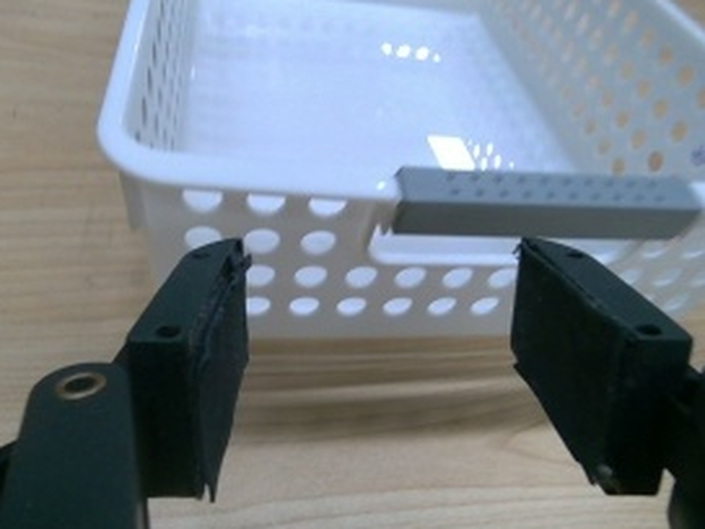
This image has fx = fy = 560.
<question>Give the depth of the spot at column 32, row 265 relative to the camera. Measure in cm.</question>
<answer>around 18.8 centimetres</answer>
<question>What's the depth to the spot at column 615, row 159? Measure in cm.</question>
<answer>around 25.5 centimetres</answer>
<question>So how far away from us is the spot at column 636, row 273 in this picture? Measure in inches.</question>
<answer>around 7.0 inches</answer>
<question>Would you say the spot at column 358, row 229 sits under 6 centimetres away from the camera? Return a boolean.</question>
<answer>false</answer>
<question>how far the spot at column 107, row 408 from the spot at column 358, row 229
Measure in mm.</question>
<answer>around 93 millimetres</answer>
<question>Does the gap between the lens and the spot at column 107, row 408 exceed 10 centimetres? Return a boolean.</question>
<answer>false</answer>
